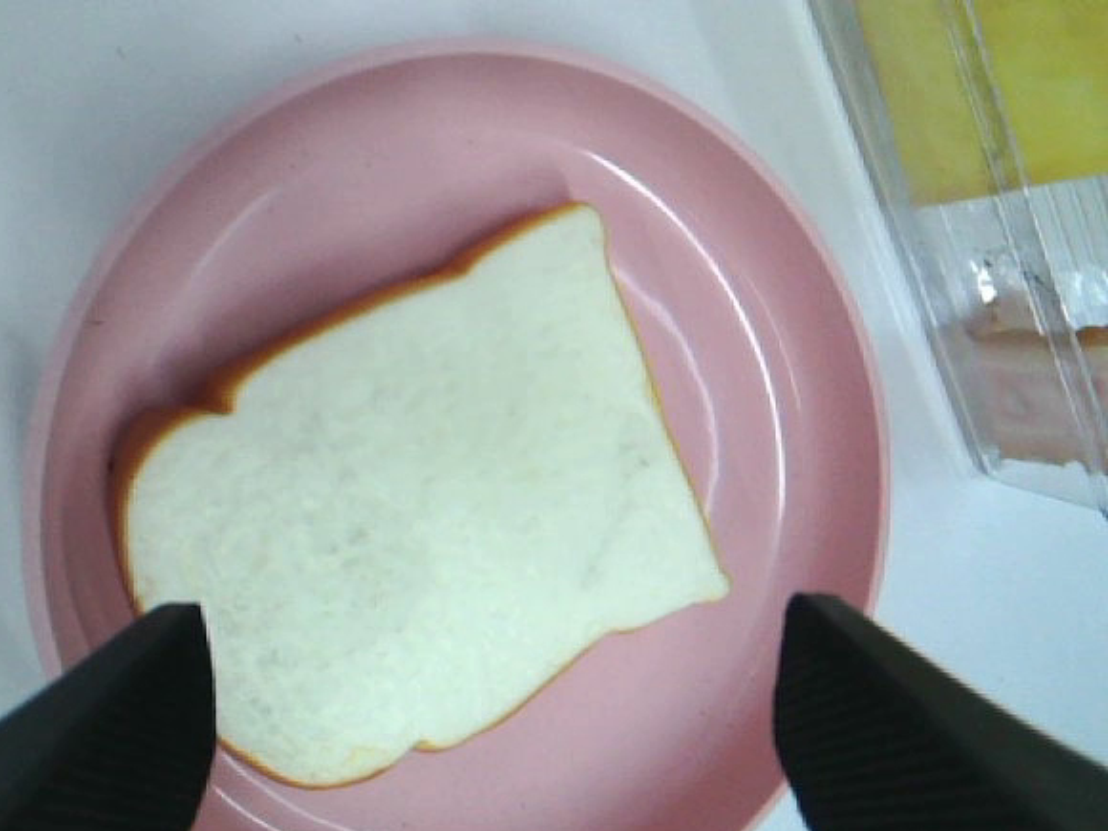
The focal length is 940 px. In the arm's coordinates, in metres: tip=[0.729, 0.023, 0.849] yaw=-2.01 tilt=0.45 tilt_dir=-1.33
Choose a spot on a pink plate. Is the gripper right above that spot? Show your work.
Pink plate: at (379, 163)
Going straight down, the gripper lands at: (336, 527)
Error right in the image ~ 0.013 m
Error up in the image ~ 0.081 m
Image right, in the arm's axes = (cos(yaw), sin(yaw)) = (cos(-2.01), sin(-2.01)) = (-0.425, -0.905)
Image up, in the arm's axes = (-sin(yaw), cos(yaw)) = (0.905, -0.425)
Move = error right * image right + error up * image up = 0.013 * (-0.425, -0.905) + 0.081 * (0.905, -0.425) = (0.068, -0.046) m
Goal = tip + move = (0.729, 0.023) + (0.068, -0.046) = (0.797, -0.023) m
Distance to move = sqrt(0.068**2 + (-0.046)**2) = 0.082 m
Lined up (within 0.02 m)? 0.082 >= 0.02, so no
